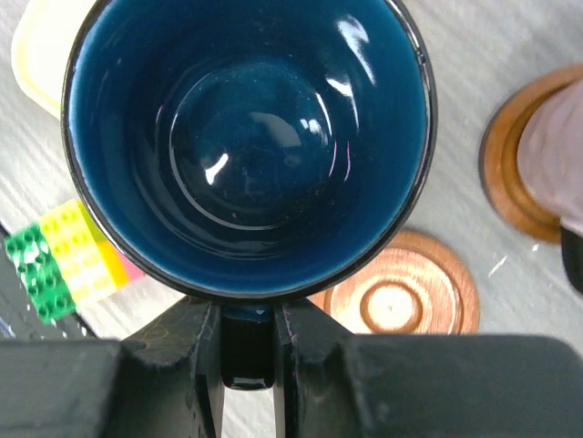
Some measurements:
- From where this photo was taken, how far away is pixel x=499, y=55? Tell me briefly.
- Somewhere near 10 in.
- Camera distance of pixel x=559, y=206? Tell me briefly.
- It's about 9 in away.
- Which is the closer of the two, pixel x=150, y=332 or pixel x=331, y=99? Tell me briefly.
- Going with pixel x=150, y=332.
